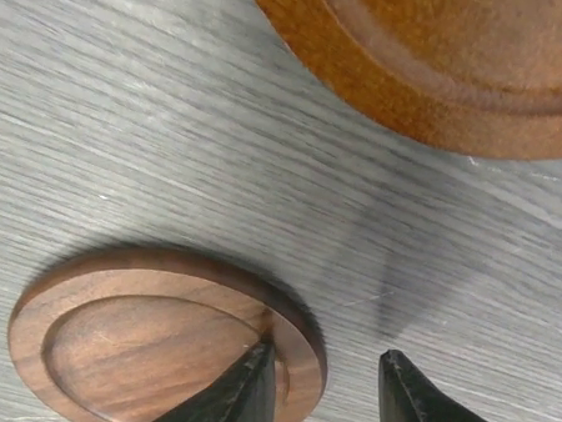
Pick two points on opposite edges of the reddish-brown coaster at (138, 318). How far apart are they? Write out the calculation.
Physical size ~ 8.5 cm
Edges: (10, 345), (321, 340)
Size in pixels = sqrt((321 - 10)**2 + (345 - 340)**2) = 311 px
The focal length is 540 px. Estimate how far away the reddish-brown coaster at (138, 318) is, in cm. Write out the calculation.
Distance from the camera = focal length * physical size / size in pixels = 540 * 8.5 / 311 = 14.8 cm
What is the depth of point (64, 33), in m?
0.10
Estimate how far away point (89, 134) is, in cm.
11.0
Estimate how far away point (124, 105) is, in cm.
10.5
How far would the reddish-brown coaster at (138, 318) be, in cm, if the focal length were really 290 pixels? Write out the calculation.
Distance from the camera = focal length * physical size / size in pixels = 290 * 8.5 / 311 = 7.9 cm
